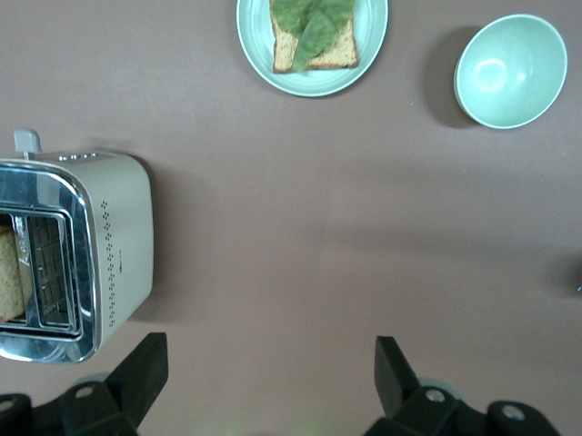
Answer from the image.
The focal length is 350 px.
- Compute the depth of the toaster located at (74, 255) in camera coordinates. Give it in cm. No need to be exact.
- 39cm
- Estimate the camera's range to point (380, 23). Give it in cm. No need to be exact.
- 46cm
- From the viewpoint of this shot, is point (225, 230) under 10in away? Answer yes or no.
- no
